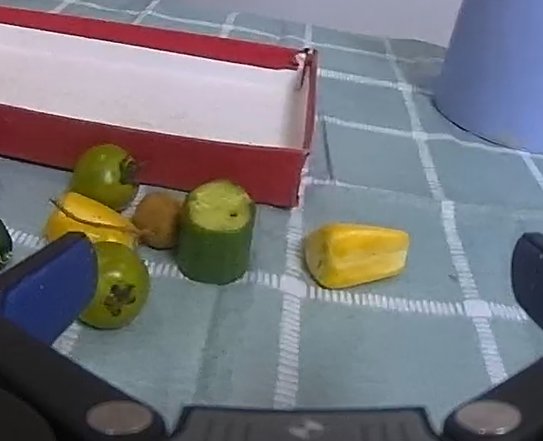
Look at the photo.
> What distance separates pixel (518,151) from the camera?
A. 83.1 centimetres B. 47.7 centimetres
B
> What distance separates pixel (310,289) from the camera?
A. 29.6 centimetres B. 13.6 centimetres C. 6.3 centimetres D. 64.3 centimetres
A
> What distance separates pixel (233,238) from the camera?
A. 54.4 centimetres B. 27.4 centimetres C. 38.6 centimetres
B
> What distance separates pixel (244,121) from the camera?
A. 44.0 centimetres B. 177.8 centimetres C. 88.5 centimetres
A
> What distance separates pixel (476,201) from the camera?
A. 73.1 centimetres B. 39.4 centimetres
B
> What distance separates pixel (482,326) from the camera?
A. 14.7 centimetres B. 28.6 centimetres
B
